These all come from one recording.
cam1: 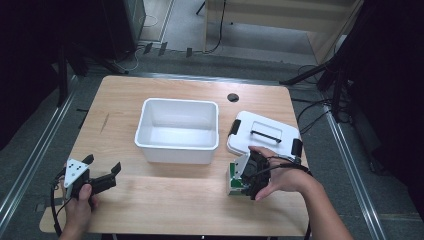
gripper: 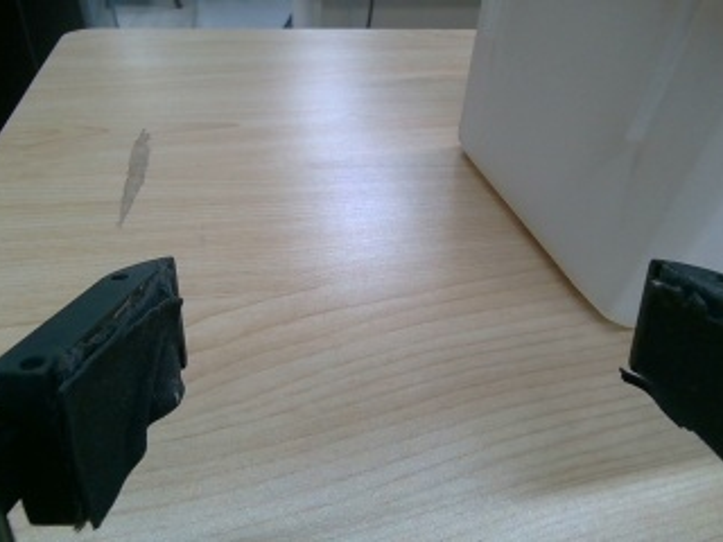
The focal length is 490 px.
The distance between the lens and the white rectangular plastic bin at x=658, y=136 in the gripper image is 145 mm.
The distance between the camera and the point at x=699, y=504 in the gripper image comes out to 139 mm.
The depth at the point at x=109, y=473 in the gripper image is 69 mm.
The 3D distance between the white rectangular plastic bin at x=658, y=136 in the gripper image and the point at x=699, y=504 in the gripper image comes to 107 mm.
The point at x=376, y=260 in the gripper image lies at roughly 207 mm from the camera.
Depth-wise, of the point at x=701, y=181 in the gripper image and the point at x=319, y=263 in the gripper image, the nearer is the point at x=701, y=181 in the gripper image.
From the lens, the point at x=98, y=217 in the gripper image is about 214 mm away.
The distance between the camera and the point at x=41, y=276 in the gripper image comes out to 184 mm.
